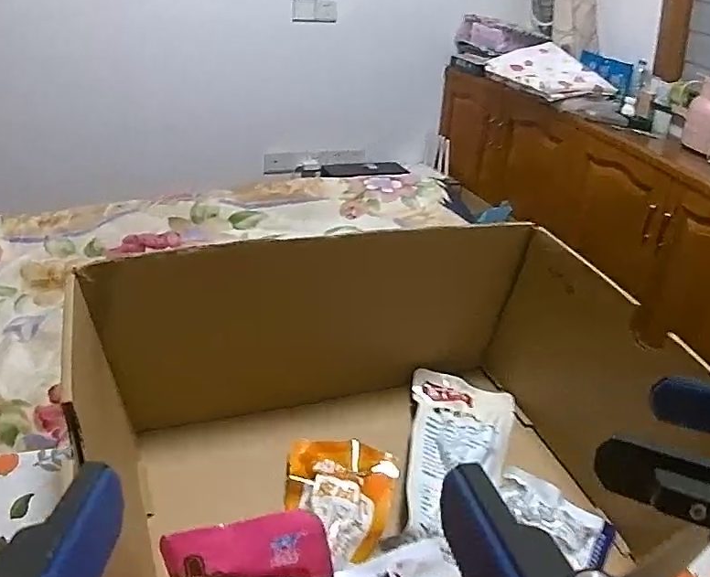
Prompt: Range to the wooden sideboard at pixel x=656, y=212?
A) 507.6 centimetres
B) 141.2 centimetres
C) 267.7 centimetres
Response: B

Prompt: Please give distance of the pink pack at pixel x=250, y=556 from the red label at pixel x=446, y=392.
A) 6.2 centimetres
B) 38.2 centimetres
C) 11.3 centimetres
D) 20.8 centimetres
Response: D

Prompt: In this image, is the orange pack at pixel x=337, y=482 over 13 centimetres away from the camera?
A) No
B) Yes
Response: B

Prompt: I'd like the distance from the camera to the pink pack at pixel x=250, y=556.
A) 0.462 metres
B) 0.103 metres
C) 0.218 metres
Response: C

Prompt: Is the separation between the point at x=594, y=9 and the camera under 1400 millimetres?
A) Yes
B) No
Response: B

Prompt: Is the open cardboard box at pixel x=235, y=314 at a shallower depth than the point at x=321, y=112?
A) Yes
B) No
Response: A

